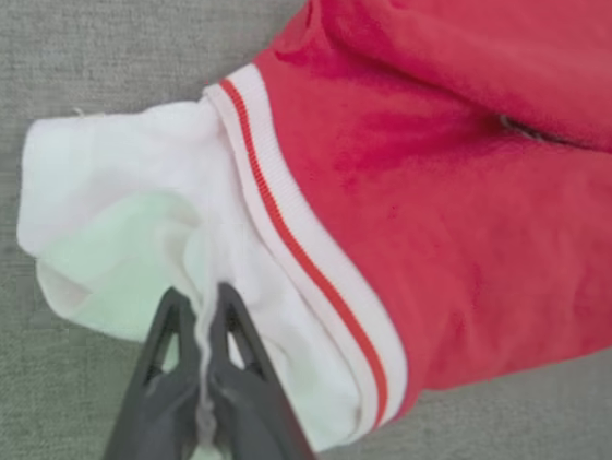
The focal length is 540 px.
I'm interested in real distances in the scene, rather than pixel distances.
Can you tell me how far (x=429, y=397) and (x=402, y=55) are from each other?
0.104m

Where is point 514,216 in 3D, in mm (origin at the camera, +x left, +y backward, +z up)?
(-58, -163, 4)

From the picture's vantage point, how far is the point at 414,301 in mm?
144

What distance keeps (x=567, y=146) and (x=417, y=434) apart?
10.0cm

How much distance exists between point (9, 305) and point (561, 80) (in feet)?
0.568

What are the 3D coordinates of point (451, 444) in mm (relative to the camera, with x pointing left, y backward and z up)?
(-45, -179, -67)

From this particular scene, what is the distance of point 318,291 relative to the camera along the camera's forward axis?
0.132 m

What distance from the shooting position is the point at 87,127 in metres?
0.126

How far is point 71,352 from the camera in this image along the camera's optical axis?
13.4 cm

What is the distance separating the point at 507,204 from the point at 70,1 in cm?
13.9

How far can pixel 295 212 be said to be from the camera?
5.52 inches

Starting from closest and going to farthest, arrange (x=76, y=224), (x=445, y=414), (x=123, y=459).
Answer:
(x=123, y=459) → (x=76, y=224) → (x=445, y=414)

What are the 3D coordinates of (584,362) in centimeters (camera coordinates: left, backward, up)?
(-9.3, -20.0, -4.5)

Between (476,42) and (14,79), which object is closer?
(14,79)

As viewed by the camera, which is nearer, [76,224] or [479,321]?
[76,224]

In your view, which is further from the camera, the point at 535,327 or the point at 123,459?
the point at 535,327

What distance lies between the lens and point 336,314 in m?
0.131

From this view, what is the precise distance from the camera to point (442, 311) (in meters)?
0.150

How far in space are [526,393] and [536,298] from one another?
45 millimetres

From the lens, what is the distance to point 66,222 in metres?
0.117

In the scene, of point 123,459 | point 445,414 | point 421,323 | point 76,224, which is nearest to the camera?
point 123,459

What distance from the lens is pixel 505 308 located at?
159 millimetres
